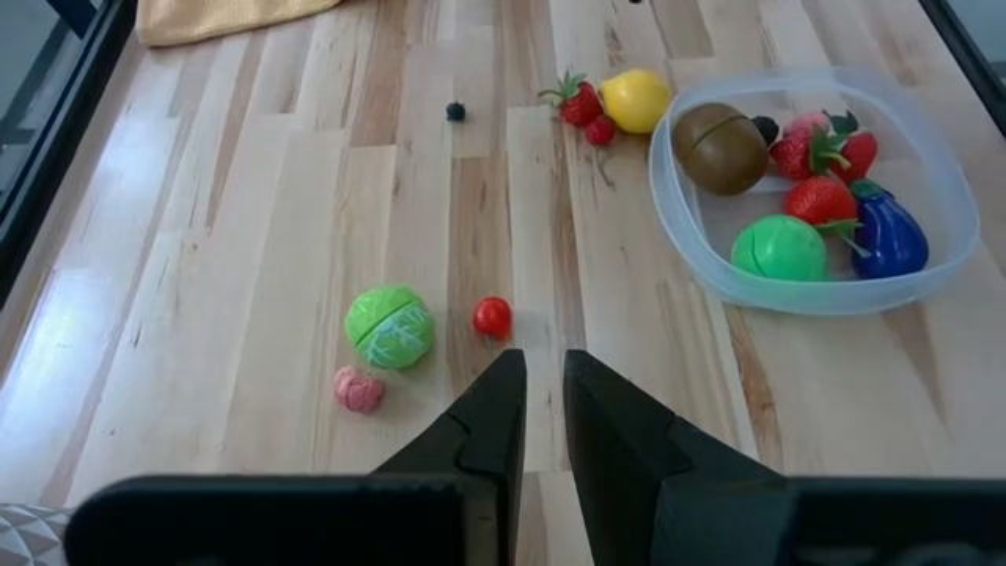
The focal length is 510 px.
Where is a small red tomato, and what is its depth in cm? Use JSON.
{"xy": [492, 316], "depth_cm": 30.1}
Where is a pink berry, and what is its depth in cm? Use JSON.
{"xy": [359, 390], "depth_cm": 28.7}
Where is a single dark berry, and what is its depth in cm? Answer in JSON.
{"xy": [455, 112], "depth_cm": 39.2}
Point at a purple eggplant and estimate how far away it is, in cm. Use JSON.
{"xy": [890, 230], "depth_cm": 29.3}
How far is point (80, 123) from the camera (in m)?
0.422
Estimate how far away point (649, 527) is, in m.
0.063
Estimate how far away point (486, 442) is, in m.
0.066
